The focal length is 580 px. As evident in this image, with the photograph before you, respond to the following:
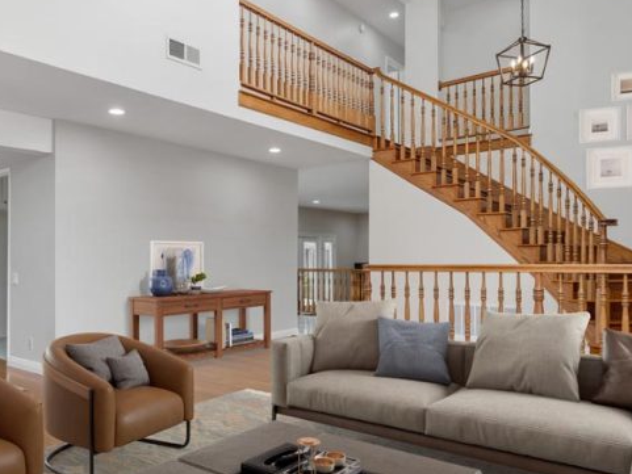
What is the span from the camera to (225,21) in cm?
537

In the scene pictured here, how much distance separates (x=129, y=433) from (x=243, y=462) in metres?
1.11

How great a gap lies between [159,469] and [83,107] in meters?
3.79

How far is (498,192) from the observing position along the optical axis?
7447 millimetres

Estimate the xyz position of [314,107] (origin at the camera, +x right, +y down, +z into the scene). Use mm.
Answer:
(-68, -1482, 6871)

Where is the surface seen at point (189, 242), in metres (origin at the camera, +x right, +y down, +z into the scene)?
(-1.54, 0.07, 6.86)

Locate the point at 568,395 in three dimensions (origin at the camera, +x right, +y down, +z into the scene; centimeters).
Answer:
(126, 83, 323)

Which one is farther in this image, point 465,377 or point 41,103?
point 41,103

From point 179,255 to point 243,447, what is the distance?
4.46 metres

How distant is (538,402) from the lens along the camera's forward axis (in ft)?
10.3

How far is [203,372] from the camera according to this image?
5748 mm

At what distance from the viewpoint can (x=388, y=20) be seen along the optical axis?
35.8 feet

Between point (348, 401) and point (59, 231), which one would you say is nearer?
point (348, 401)

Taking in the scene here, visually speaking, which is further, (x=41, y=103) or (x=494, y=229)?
(x=494, y=229)

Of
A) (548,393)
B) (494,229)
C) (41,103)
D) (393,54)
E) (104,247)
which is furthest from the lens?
(393,54)

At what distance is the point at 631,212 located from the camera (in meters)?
7.40

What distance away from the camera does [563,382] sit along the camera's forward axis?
325cm

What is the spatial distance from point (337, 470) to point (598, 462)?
1.34m

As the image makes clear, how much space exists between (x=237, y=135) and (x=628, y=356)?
4.29m

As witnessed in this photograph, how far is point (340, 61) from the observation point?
25.4 feet

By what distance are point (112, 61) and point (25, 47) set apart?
2.30ft

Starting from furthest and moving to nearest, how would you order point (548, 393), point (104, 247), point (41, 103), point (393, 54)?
point (393, 54) → point (104, 247) → point (41, 103) → point (548, 393)

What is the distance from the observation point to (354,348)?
12.8 feet
